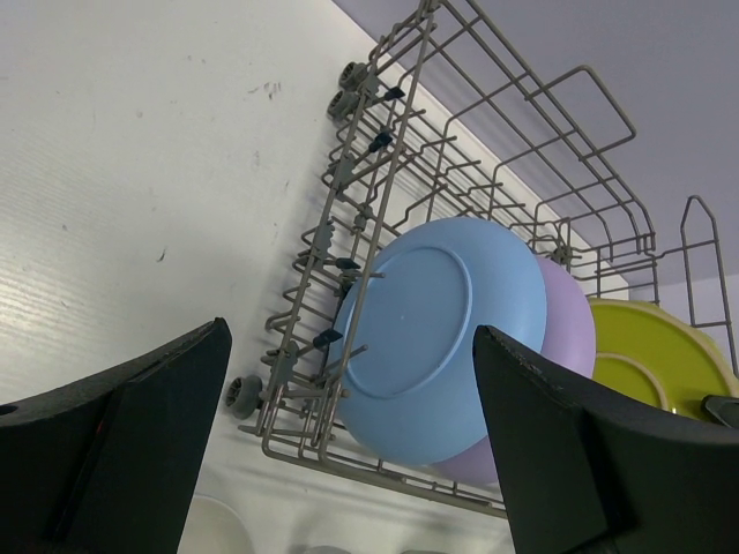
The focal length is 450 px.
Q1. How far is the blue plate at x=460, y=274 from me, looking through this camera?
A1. about 304 mm

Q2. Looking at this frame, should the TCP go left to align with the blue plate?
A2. no

